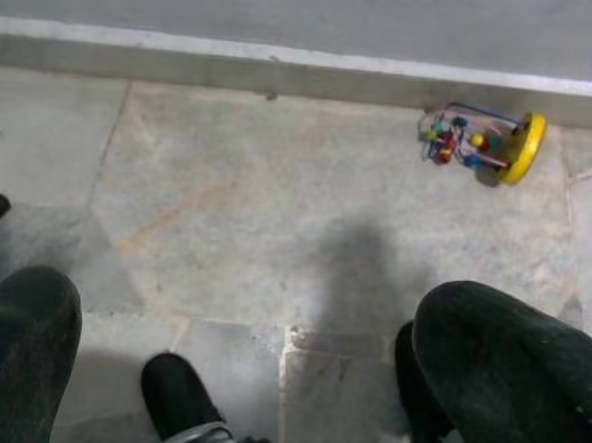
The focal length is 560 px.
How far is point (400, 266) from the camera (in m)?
0.671
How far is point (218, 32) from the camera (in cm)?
58.7
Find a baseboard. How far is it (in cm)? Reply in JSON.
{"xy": [44, 45], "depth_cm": 62.6}
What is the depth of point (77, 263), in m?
0.653
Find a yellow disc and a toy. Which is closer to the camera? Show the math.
Yellow disc: at (523, 145), depth ≈ 62.0 cm
Toy: at (486, 141), depth ≈ 68.7 cm
Depths: 62.0 < 68.7
Closer to the camera: yellow disc
